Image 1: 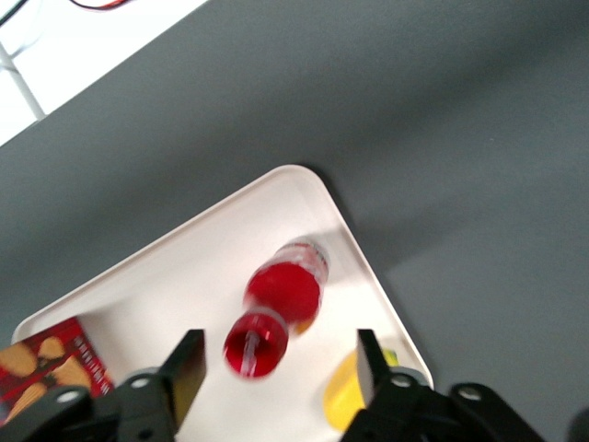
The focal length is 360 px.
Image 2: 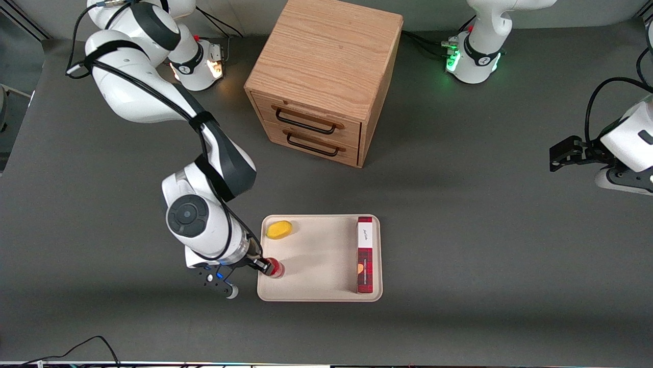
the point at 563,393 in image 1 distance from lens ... 321 mm
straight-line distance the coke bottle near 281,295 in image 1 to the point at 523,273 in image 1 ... 237 mm
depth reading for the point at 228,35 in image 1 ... 317 mm
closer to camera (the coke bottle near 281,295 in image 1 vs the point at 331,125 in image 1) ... the coke bottle near 281,295 in image 1
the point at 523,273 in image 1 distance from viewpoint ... 314 mm
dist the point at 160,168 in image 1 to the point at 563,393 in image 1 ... 427 mm
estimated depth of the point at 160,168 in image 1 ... 335 mm
